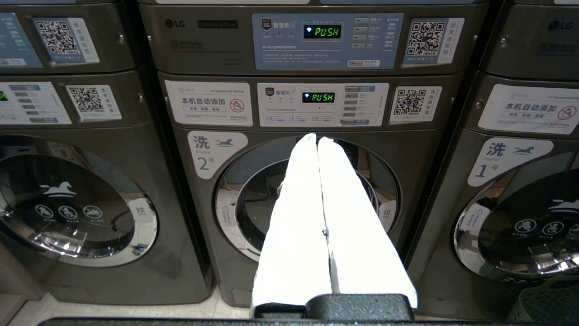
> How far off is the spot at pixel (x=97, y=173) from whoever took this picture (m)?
0.800
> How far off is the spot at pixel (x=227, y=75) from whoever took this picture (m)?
0.615
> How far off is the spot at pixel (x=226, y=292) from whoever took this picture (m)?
1.148
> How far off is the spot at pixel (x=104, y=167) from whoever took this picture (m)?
0.787
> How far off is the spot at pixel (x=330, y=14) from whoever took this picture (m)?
0.537
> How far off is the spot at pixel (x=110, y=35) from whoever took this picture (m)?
0.592
